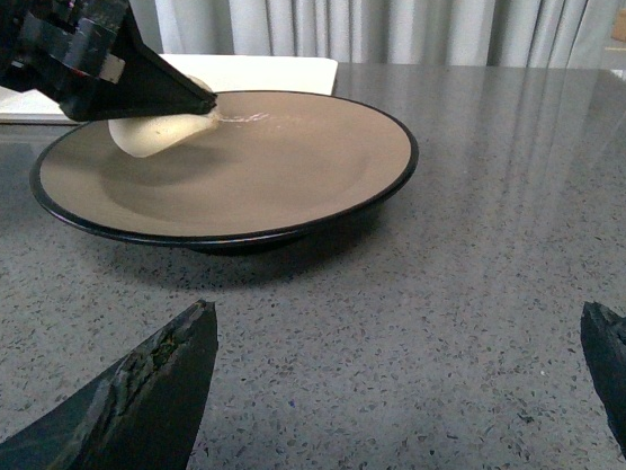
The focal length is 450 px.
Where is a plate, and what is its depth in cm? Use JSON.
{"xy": [296, 162], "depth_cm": 32.3}
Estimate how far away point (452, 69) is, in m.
0.687
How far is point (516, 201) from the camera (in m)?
0.323
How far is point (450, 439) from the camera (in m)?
0.163
